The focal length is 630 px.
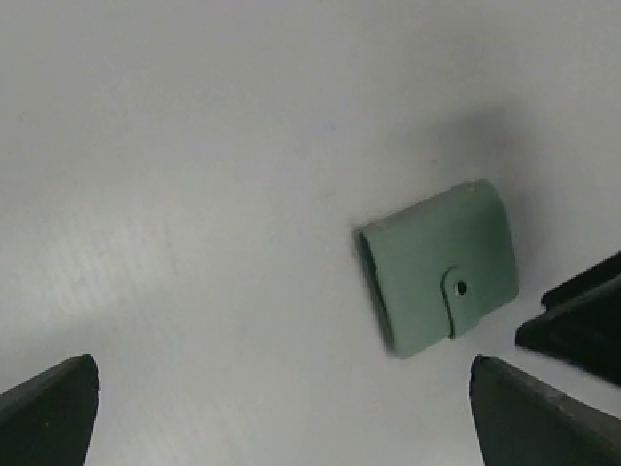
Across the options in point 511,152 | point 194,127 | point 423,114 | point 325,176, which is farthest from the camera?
point 511,152

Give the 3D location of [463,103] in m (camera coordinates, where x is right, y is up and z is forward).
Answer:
(0.096, 0.081, 0.410)

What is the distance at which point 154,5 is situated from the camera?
29.7 cm

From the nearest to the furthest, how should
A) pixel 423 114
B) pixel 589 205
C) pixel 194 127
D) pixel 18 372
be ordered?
pixel 18 372 → pixel 194 127 → pixel 423 114 → pixel 589 205

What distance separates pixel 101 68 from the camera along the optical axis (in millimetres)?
282

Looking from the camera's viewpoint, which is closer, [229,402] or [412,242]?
[229,402]

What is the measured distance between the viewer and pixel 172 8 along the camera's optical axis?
0.993ft

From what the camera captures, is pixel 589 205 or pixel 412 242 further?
pixel 589 205

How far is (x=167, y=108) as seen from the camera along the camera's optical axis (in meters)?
0.298

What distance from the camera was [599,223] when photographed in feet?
1.612

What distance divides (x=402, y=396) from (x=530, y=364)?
4.76 inches

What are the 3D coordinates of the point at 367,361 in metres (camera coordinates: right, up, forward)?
(0.033, -0.074, 0.357)

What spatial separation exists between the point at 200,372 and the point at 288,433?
2.44 inches

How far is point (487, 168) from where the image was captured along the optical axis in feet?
1.380

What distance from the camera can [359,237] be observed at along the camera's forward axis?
0.358 m

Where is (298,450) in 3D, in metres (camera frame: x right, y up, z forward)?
(-0.007, -0.116, 0.327)

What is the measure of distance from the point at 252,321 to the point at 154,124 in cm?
10.6

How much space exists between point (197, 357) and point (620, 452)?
23.6cm

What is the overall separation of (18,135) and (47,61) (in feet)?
0.112

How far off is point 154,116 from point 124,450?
154 millimetres

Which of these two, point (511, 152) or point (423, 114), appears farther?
point (511, 152)

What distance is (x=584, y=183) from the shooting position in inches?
18.98

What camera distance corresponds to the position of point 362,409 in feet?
1.158
